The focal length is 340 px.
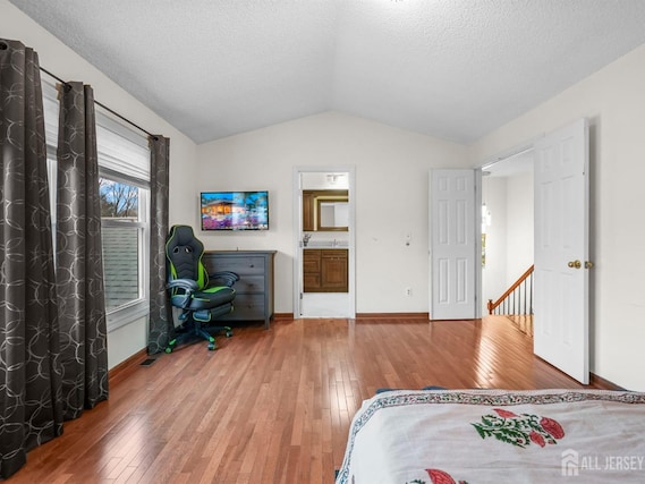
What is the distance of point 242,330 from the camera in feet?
13.2

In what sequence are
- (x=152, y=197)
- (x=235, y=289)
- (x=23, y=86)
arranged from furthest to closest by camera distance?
(x=235, y=289), (x=152, y=197), (x=23, y=86)

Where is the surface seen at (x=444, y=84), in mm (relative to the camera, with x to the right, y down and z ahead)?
(1130, -1455, 3133)

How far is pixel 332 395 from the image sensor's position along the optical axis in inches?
94.1

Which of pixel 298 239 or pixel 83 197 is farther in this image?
pixel 298 239

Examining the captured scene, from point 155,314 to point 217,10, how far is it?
2568 millimetres

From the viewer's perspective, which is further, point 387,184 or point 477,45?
point 387,184

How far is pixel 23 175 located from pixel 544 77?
3517mm

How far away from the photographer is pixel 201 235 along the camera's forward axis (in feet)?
14.6

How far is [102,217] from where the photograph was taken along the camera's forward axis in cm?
274

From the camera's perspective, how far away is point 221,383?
2582 millimetres

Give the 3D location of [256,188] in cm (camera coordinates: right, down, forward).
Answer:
(-87, -71, 447)

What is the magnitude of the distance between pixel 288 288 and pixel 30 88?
3.30 m

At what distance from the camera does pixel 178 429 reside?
1965 mm

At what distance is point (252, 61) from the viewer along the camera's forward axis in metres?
2.83

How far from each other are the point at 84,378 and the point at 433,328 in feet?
11.4

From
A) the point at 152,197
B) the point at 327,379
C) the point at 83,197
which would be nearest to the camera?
the point at 83,197

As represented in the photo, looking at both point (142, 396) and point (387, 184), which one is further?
point (387, 184)

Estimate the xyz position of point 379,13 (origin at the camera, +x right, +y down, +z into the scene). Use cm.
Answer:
(39, -158, 234)

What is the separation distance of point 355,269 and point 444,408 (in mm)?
3526

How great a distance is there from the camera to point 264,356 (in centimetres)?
317

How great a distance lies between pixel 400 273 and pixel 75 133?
3.71 metres

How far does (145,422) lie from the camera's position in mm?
2042
